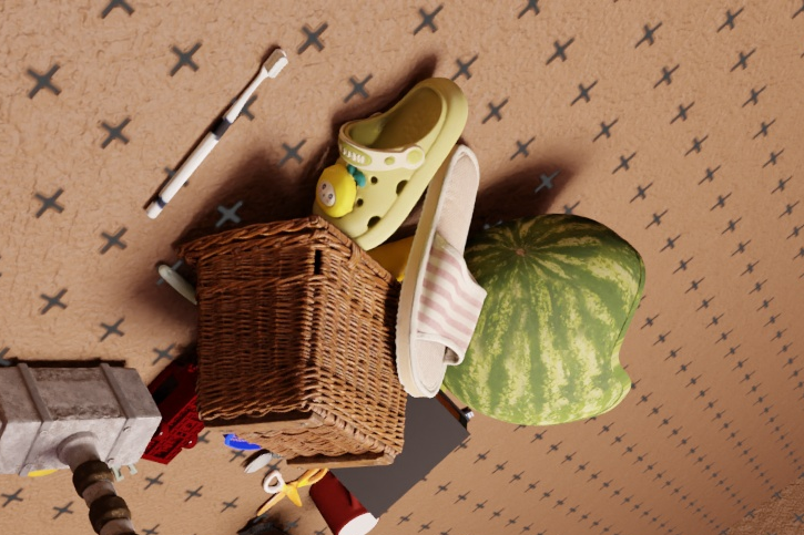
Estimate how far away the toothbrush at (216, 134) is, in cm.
88.3
